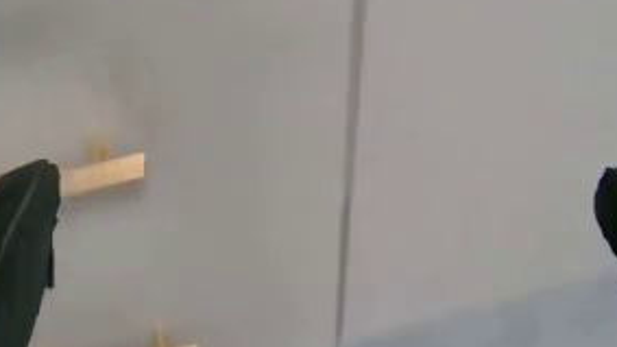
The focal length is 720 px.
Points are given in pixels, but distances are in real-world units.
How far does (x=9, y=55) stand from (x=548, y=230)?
513 mm

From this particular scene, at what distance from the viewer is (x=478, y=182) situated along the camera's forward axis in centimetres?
57.6

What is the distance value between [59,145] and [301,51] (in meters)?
0.146

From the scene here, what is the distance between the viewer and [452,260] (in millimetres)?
667

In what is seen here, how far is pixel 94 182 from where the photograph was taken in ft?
1.375

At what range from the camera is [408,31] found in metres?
0.424

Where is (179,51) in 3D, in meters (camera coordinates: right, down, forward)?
(-0.068, -0.064, 0.378)

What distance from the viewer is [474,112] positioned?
50.5 cm

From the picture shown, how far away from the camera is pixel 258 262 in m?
0.560

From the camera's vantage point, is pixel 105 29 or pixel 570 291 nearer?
pixel 105 29

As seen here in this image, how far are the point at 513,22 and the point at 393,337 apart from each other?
41.7 cm

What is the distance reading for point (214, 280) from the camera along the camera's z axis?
1.833ft

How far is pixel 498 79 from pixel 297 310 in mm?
280

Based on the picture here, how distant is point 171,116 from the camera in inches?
16.22

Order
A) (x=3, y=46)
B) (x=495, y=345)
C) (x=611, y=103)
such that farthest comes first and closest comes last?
(x=495, y=345), (x=611, y=103), (x=3, y=46)

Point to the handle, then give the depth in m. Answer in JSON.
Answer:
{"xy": [105, 173], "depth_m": 0.419}

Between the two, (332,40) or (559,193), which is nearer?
(332,40)

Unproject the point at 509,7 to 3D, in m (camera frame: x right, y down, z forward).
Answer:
(0.119, -0.098, 0.436)
